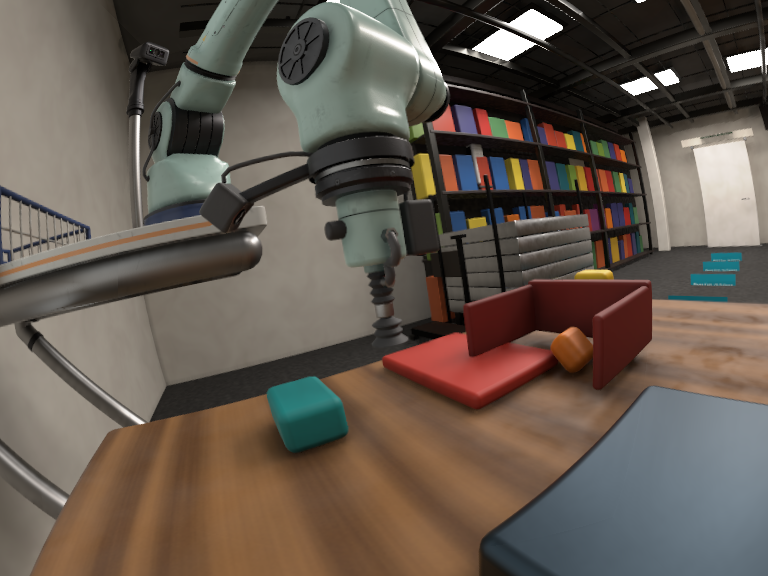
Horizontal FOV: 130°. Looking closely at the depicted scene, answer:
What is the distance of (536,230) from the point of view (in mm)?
2495

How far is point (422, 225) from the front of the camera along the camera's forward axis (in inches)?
8.48

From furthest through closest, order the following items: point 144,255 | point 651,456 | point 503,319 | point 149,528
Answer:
point 144,255, point 503,319, point 149,528, point 651,456

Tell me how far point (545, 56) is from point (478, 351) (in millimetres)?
5245

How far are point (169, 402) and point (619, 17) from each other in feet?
20.526

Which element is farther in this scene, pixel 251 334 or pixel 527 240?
pixel 251 334

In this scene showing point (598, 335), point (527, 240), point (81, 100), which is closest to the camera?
point (598, 335)

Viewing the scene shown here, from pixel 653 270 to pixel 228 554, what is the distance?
6067mm

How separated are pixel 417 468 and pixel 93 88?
9.136ft

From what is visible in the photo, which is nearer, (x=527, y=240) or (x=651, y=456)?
(x=651, y=456)

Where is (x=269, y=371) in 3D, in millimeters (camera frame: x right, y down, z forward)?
(-1057, 771, 2944)

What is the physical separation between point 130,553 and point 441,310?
11.289ft

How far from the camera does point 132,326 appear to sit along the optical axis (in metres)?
2.162

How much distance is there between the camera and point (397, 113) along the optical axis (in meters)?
0.195

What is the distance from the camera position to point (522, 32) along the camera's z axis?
2.679 metres

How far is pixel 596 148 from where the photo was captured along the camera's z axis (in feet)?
16.860

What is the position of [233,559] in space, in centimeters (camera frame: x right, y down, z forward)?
(-5.9, 10.7, 9.4)

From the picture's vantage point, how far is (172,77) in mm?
2668

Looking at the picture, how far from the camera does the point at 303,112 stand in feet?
0.607

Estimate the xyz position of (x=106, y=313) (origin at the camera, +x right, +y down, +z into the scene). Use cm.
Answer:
(-176.5, 16.2, 164.7)

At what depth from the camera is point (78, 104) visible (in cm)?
122.2

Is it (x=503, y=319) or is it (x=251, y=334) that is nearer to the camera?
(x=503, y=319)

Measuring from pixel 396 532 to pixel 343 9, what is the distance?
268 mm
